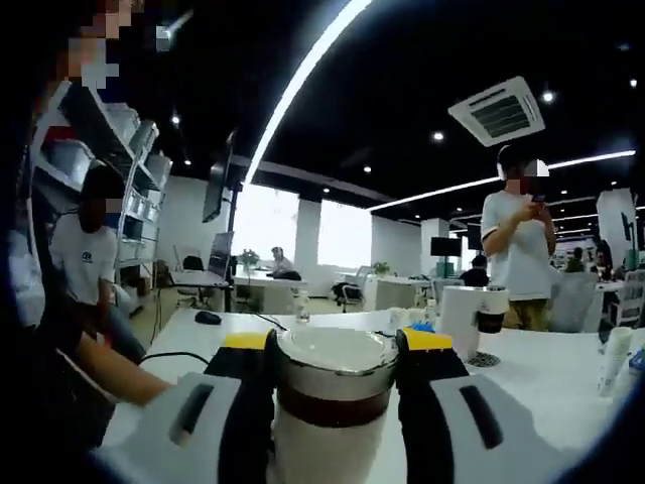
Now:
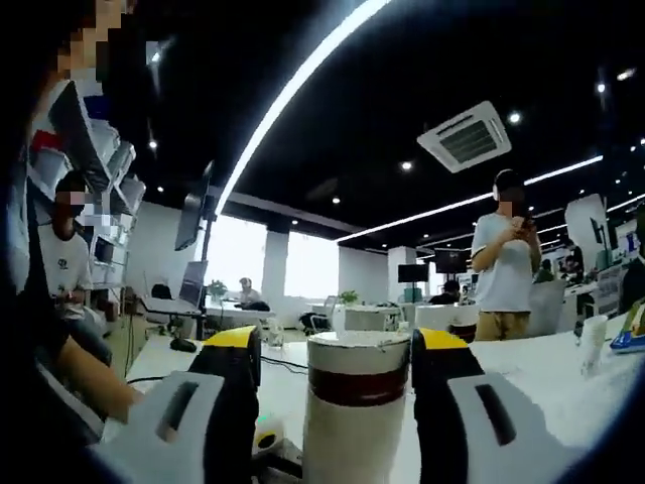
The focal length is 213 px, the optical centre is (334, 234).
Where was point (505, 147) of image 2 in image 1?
[538, 125]
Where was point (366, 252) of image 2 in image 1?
[399, 223]
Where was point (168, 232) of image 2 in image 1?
[196, 204]
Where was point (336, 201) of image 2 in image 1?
[367, 170]
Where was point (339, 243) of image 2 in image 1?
[372, 212]
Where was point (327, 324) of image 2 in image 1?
[358, 294]
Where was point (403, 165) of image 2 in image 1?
[435, 136]
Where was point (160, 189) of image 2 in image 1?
[187, 162]
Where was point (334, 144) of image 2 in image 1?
[364, 113]
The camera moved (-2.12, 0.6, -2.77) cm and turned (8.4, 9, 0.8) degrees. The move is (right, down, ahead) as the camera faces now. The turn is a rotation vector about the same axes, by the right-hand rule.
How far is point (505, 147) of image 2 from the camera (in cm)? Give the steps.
In image 1: (538, 125)
Lens distortion: too large to triangulate
Estimated depth: about 180.2 cm
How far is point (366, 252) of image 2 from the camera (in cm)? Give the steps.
In image 1: (399, 223)
Lens distortion: small
Without the rotation = (399, 223) rotated by (-8.4, -9, -0.8) degrees = (364, 254)
Disparity in x = 364 - 366 = -2 px, too small to triangulate
Estimated depth: about 639.1 cm
